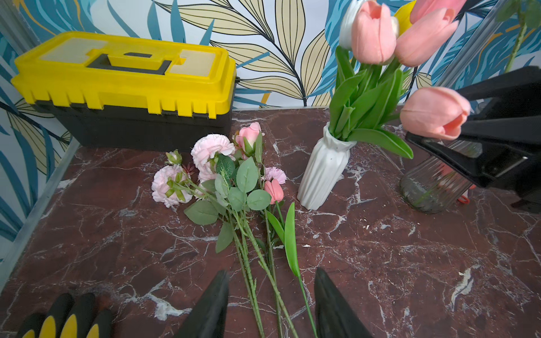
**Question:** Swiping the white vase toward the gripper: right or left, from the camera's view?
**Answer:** left

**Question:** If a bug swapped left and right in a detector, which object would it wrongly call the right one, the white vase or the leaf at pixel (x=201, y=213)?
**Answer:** the leaf

